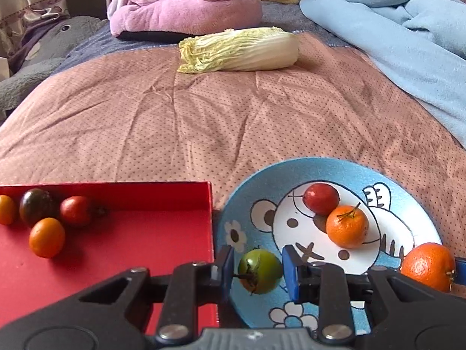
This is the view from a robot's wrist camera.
<question>Horizontal direction for moving the red tray at (138, 238) to the napa cabbage? (left/right)
Format: JSON</question>
<answer>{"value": "right"}</answer>
<question>Going by the photo, to move the blue tiger plate at (404, 196) to where the green tomato at (261, 270) is, would you go right or left? Format: JSON</question>
<answer>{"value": "left"}</answer>
<question>To get the pink dotted cover at (176, 121) to the blue tiger plate at (404, 196), which way does it have to go in the frame: down or up? Format: JSON</question>
<answer>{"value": "down"}</answer>
<question>From the camera's view, does the large orange at (428, 266) sit to the right or to the left of the pink dotted cover at (176, 121)? Format: JSON</question>
<answer>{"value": "right"}</answer>
<question>For a robot that picked up the napa cabbage, which way would it carry it to reach the red fruit at (321, 198), left or right in the frame? Format: JSON</question>
<answer>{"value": "right"}</answer>
